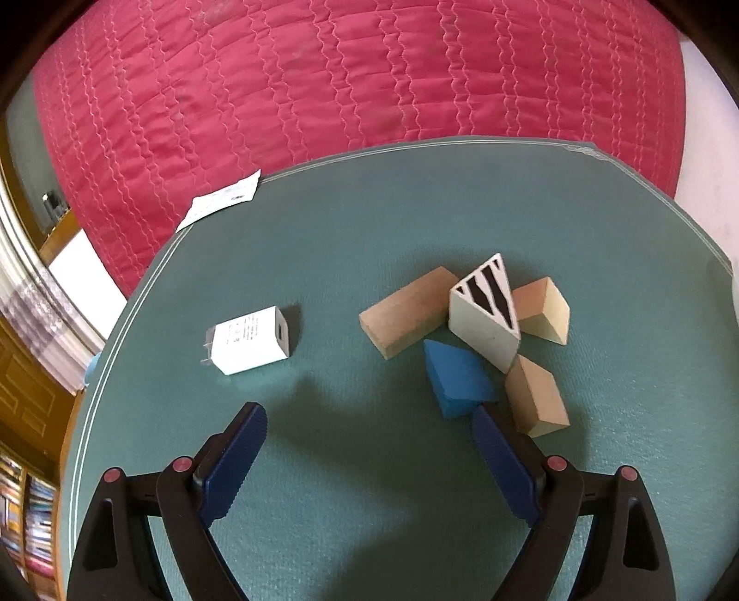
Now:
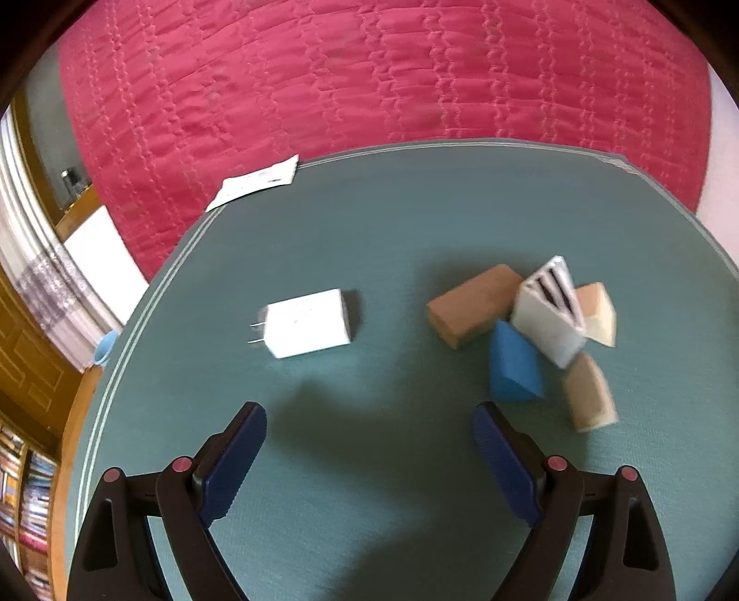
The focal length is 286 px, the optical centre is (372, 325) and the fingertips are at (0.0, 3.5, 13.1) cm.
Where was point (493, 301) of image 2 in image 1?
[426, 306]
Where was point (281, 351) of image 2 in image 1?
[228, 368]
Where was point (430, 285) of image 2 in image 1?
[369, 293]
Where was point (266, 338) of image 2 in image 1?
[213, 357]
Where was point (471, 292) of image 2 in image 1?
[404, 299]
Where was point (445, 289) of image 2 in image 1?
[381, 297]
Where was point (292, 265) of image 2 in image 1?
[246, 282]
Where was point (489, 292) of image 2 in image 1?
[422, 297]
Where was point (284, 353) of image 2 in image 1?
[231, 370]
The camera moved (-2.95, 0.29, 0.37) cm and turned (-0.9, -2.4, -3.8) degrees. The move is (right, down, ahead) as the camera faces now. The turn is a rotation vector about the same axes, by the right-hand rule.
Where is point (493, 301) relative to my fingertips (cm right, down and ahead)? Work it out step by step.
Match in image 1: (426, 306)
Lens distortion: too large to triangulate
Depth: about 14.2 cm
Right of the camera: about 6.5 cm
Down from the camera: about -1.3 cm
Offset = (right, down, depth) - fingertips = (6.5, -1.3, 14.2) - (0.0, 3.5, 13.1) = (6.5, -4.8, 1.1) cm
Would the fingertips close on that exact spot? no
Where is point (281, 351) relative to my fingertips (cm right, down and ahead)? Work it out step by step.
Match in image 1: (228, 368)
Lens distortion: too large to triangulate
Depth: about 15.3 cm
Right of the camera: about -5.1 cm
Down from the camera: about 1.5 cm
Offset = (right, down, depth) - fingertips = (-5.1, 1.5, 15.3) - (0.0, 3.5, 13.1) = (-5.1, -2.0, 2.2) cm
Would the fingertips close on that exact spot? no
